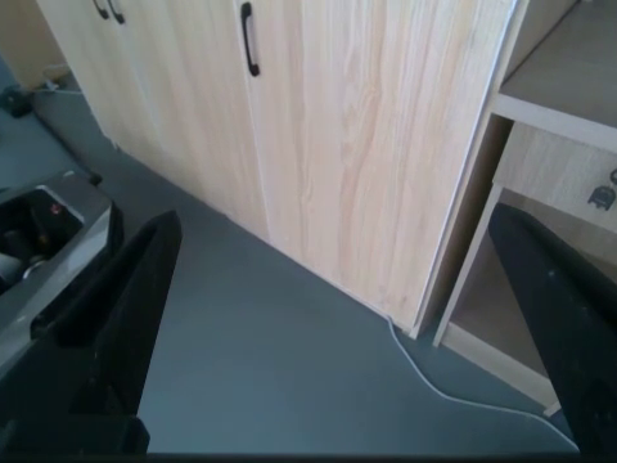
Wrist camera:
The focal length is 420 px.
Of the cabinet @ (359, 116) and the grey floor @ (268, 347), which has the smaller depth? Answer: the cabinet
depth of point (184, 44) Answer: approx. 808mm
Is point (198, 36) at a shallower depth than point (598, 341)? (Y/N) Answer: N
